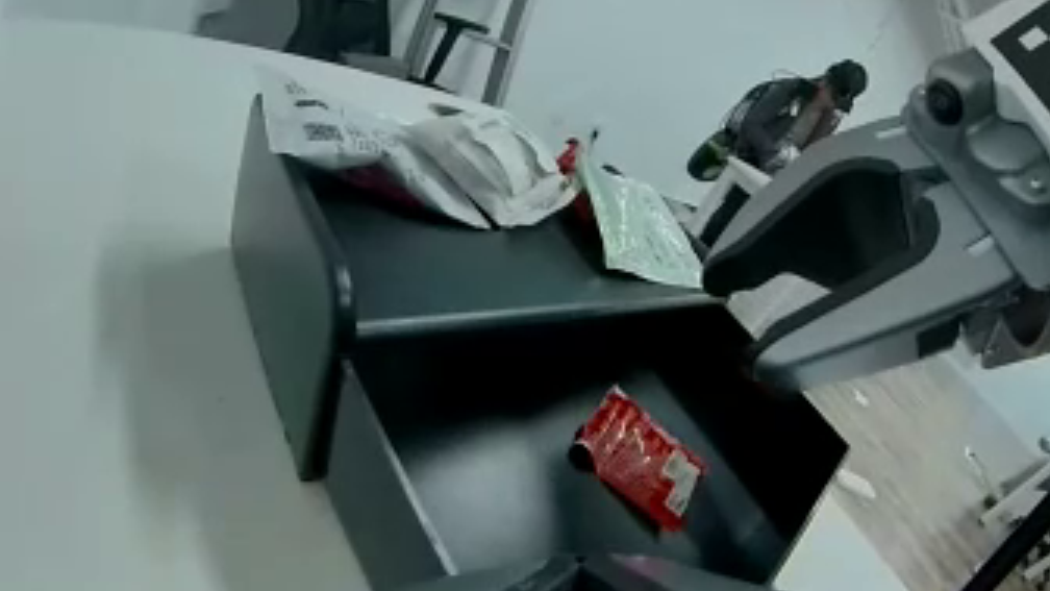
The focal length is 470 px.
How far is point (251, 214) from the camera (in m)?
0.17
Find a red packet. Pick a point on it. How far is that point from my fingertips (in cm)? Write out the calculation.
Where the fingertips would meet: pixel (610, 544), depth ≈ 11.0 cm
Red packet: pixel (639, 454), depth ≈ 22.9 cm
Ahead = object depth - fingertip depth = 22.9 - 11.0 = 11.9 cm
Right of the fingertips ≈ 2.2 cm
Down from the fingertips ≈ 1.0 cm
Distance = √(ahead² + right² + down²) = √(11.9² + 2.2² + 1.0²) = 12.1 cm
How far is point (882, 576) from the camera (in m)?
0.27
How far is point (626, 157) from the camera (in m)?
3.12
